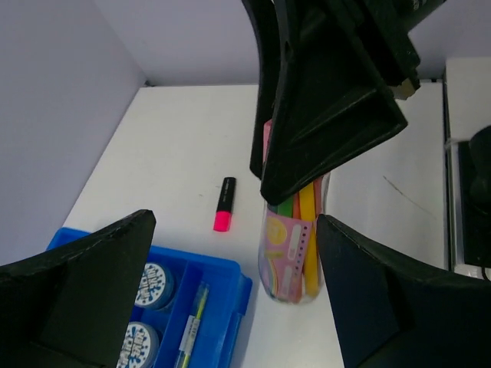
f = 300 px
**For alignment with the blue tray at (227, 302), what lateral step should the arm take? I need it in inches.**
Around 0.7 inches left.

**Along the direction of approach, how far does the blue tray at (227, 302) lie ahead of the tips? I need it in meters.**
That'd be 0.046 meters.

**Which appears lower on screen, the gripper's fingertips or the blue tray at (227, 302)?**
The blue tray at (227, 302) is lower in the frame.

